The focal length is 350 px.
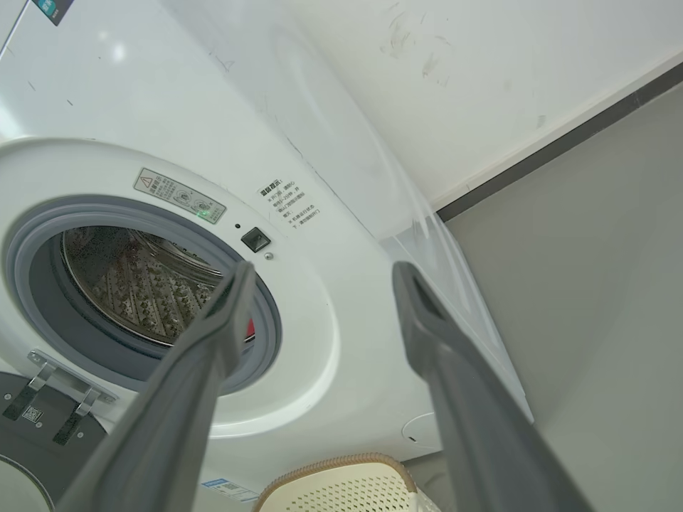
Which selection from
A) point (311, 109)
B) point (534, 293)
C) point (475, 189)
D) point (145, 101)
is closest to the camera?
point (145, 101)

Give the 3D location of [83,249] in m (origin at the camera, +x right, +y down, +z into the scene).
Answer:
(-0.415, -0.011, 0.527)

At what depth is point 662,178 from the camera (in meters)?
0.655

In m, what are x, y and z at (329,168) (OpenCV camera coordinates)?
(-0.012, -0.079, 0.312)

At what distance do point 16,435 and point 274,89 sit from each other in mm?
561

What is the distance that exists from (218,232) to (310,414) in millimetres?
299

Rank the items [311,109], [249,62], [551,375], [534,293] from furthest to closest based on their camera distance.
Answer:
[534,293], [551,375], [311,109], [249,62]

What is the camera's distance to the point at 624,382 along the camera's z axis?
19.24 inches

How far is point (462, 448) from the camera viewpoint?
0.065m

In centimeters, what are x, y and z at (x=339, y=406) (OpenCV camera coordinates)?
(-0.4, 20.4, 47.6)

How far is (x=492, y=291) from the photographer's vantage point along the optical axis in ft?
2.414

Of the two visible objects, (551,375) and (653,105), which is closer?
(551,375)

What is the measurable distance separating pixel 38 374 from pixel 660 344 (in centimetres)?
87.5

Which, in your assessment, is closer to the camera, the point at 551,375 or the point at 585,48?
the point at 551,375

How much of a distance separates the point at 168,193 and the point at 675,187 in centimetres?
81.7

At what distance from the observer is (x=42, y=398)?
455 mm

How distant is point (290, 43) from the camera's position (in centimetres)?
48.4

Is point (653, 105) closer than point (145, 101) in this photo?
No

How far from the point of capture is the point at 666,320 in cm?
50.7

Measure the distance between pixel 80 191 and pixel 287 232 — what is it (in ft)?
0.666

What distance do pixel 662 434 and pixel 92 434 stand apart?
2.506 ft

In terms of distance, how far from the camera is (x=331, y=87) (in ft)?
1.894

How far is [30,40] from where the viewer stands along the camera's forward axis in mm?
221
